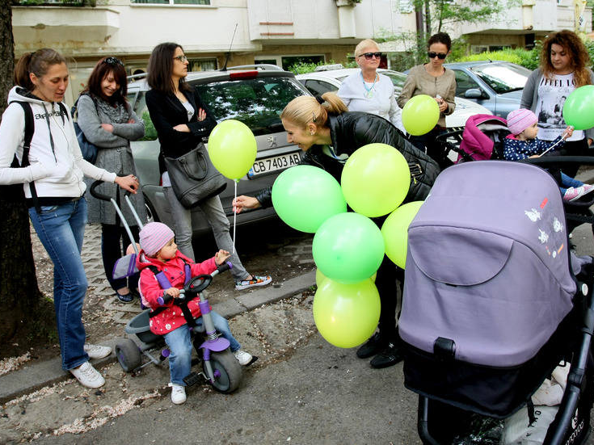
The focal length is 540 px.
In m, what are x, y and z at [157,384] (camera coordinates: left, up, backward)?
(0.88, -1.03, -3.47)

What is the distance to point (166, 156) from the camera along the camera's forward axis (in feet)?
14.1

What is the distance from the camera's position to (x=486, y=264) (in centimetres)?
170

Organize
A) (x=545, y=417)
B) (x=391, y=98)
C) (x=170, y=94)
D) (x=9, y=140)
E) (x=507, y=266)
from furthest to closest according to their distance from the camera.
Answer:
(x=391, y=98) > (x=170, y=94) > (x=9, y=140) > (x=545, y=417) > (x=507, y=266)

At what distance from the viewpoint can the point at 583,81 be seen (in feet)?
13.6

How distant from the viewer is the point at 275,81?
5424mm

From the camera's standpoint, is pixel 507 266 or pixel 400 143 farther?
pixel 400 143

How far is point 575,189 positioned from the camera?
360 centimetres

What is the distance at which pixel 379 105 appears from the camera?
16.1 ft

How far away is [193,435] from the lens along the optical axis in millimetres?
2904

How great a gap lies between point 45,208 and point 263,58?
1621cm

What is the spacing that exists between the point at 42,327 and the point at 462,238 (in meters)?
3.29

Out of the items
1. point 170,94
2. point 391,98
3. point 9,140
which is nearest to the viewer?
point 9,140

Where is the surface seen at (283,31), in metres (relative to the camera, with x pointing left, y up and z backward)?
(0.43, 6.14, -17.22)

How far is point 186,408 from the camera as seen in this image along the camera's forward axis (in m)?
3.17

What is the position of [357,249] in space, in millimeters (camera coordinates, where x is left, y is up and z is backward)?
(-288, -126, -2524)

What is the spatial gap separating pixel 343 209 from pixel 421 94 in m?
3.11

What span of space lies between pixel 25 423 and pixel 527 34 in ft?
91.4

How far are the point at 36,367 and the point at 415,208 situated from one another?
2.69m

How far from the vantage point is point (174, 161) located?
4212 mm

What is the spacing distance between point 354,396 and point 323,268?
95cm

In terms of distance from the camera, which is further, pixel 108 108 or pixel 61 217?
pixel 108 108

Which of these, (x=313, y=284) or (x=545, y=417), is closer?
(x=545, y=417)
